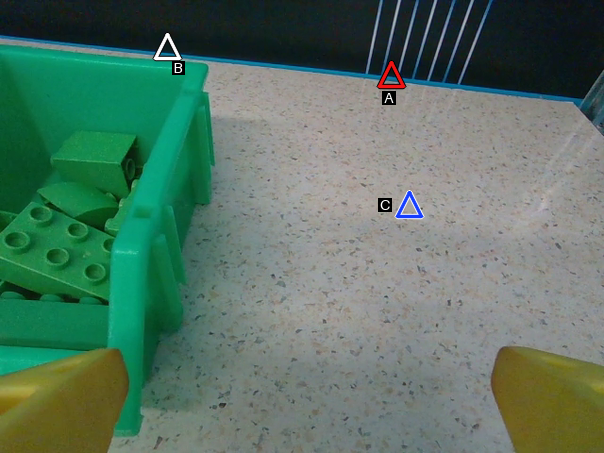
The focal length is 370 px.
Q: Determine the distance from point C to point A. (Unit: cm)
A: 24.1 centimeters
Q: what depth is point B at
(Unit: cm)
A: 42.1 centimeters
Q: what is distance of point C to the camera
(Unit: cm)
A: 26.1 centimeters
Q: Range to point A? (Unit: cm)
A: 43.4 centimeters
